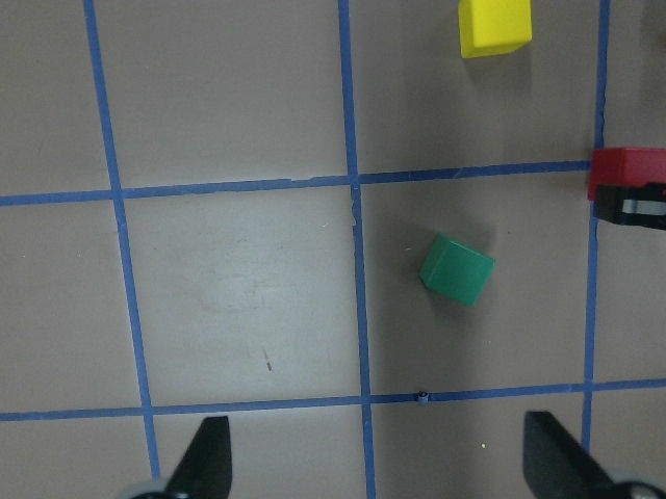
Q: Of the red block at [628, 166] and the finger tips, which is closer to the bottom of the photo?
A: the finger tips
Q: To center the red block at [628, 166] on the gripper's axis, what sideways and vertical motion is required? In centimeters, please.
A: 24.4 centimeters to the right, then 10.2 centimeters up
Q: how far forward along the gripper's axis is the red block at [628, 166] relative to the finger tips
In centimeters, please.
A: 28.1 centimeters
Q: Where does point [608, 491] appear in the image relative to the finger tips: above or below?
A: below
